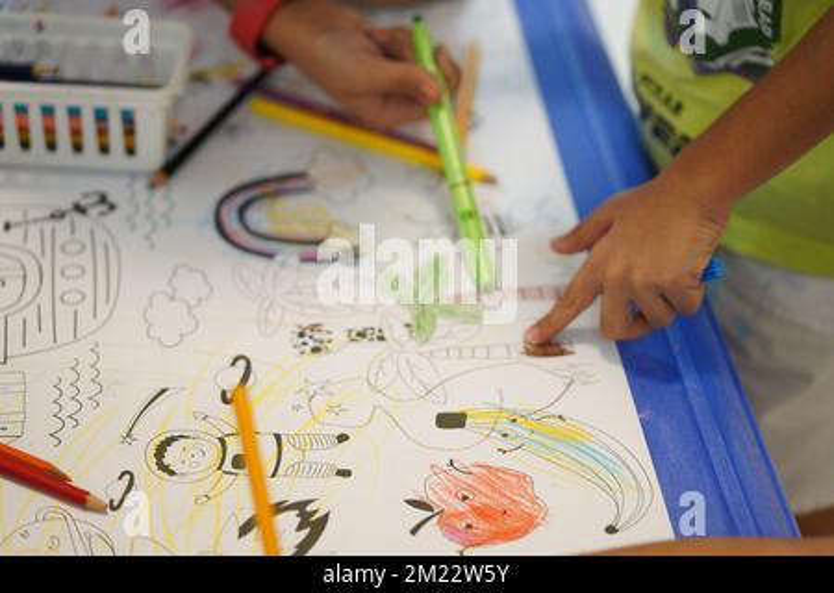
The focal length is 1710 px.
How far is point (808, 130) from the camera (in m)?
0.800
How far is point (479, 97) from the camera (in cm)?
100.3
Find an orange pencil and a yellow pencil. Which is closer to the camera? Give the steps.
Orange pencil: at (254, 469), depth: about 76.5 cm
Yellow pencil: at (358, 136), depth: about 96.3 cm
Depths: 76.5 < 96.3
Closer: orange pencil
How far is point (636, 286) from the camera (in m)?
0.830
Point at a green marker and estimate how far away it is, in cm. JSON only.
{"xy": [454, 164], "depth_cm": 92.1}
